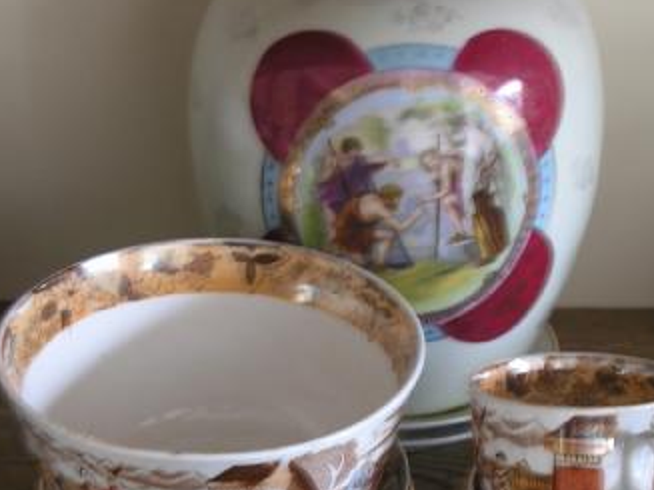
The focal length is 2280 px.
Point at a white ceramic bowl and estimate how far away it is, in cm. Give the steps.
Pixel: (205, 389)
Edge pixels: (13, 409), (421, 365)
Apparent size = √((421 − 13)² + (409 − 365)²) = 410 px
Actual size ≈ 15.6 cm
Depth = focal length × actual size / apparent size = 2280 × 15.6 / 410 = 86.8 cm
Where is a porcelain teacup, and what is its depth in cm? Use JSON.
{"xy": [581, 441], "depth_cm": 79.0}
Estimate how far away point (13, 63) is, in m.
1.022
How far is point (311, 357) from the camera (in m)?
0.885
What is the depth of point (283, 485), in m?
0.760
